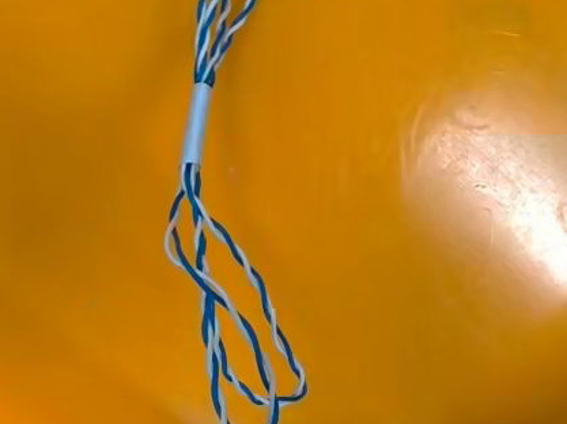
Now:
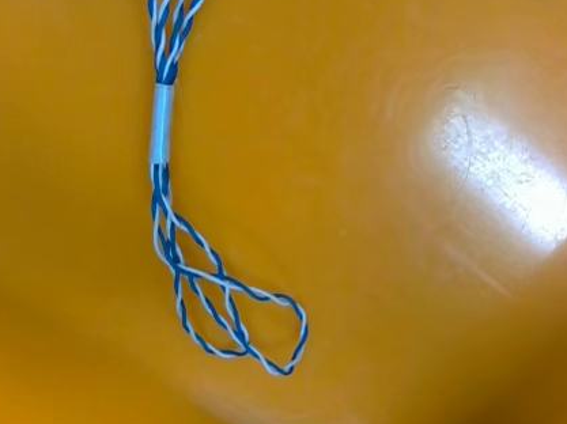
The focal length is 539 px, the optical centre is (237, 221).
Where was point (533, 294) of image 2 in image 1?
[538, 369]
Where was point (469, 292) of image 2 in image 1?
[480, 365]
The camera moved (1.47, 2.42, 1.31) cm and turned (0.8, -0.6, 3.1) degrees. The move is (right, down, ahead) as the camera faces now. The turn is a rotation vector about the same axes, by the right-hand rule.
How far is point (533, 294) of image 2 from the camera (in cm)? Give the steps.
Match in image 1: (538, 369)
Lens distortion: small
With the camera's turn undone = (538, 369) rotated by (-0.8, 0.6, -3.1) degrees = (554, 361)
Shift in y = 361 - 294 = 67 px
Pixels from centre = 361 - 221 = 140 px
Depth = (focal length · move down - pixels from centre · move ahead) / shift = (539 · 2.42 - 140 · 1.31) / 67 = (1304.38 - 183.4) / 67 = 1120.98 / 67 = 16.7 cm
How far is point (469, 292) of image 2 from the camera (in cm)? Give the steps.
Match in image 1: (480, 365)
Lens distortion: small
With the camera's turn undone = (480, 365) rotated by (-0.8, 0.6, -3.1) degrees = (495, 360)
Shift in y = 360 - 292 = 68 px
Pixels from centre = 360 - 221 = 139 px
Depth = (focal length · move down - pixels from centre · move ahead) / shift = (539 · 2.42 - 139 · 1.31) / 68 = (1304.38 - 182.09) / 68 = 1122.29 / 68 = 16.5 cm
